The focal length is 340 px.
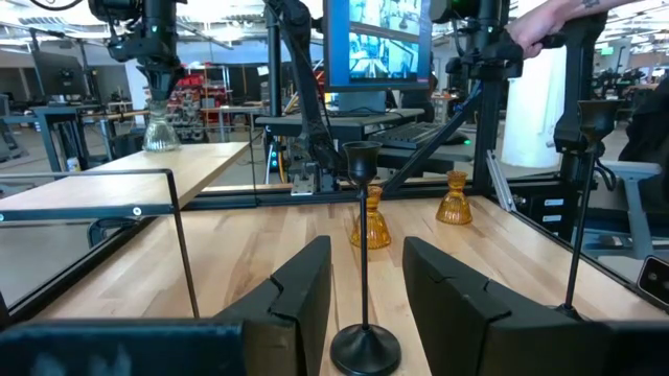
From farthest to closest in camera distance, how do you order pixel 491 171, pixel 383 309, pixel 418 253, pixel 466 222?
pixel 491 171
pixel 466 222
pixel 383 309
pixel 418 253

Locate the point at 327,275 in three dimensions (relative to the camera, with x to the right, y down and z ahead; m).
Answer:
(-0.003, 0.022, 0.087)

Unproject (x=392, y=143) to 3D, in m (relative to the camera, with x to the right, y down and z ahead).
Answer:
(0.134, -0.116, 0.825)

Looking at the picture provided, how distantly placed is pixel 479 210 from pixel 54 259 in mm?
734

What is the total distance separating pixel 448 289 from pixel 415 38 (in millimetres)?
815

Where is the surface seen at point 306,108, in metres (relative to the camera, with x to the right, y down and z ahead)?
(-0.060, -0.162, 0.662)

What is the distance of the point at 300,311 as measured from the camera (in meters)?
0.061

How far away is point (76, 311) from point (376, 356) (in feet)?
1.250

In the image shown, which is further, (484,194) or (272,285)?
(484,194)

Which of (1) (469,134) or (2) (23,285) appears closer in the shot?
(2) (23,285)

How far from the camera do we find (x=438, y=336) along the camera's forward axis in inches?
3.10

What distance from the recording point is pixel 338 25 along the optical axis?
0.706 metres

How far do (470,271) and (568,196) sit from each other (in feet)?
3.075

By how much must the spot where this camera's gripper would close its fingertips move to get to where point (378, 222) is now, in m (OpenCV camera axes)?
(0.056, 0.032, 0.437)

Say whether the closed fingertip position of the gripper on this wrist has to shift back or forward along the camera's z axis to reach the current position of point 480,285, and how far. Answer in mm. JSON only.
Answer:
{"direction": "back", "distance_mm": 38}

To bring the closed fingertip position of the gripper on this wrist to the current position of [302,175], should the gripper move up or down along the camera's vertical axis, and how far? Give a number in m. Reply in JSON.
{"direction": "up", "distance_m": 0.055}

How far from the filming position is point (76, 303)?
0.434m

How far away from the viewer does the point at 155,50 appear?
57.2 cm

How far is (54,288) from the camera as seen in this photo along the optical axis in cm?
44.8

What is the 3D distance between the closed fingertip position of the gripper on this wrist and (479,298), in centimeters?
4.7

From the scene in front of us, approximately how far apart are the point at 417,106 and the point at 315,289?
1.011 metres

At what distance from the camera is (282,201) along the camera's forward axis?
2.502ft

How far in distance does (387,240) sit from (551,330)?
514 mm

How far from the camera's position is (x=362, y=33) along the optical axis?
2.429 feet

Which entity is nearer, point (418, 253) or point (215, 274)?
point (418, 253)

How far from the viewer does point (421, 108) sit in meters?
1.001

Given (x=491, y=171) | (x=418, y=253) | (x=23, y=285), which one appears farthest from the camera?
(x=491, y=171)
